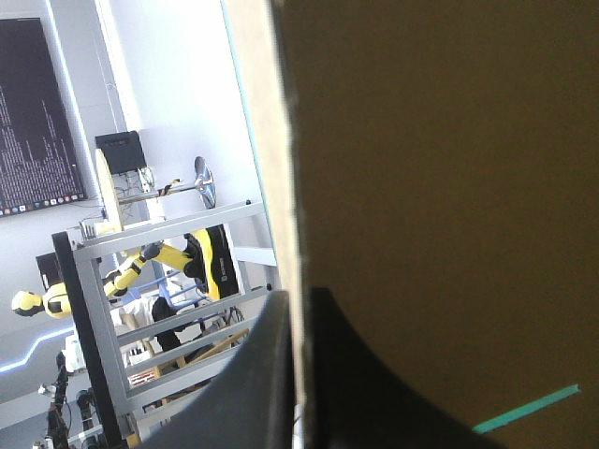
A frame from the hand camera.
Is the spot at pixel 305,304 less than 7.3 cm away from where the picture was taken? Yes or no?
no
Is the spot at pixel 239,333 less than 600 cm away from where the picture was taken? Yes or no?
yes
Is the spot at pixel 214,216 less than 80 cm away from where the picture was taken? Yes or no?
no
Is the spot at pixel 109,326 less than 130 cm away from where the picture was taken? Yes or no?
no
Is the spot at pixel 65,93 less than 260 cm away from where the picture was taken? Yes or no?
no
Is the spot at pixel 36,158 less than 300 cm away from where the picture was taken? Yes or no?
no
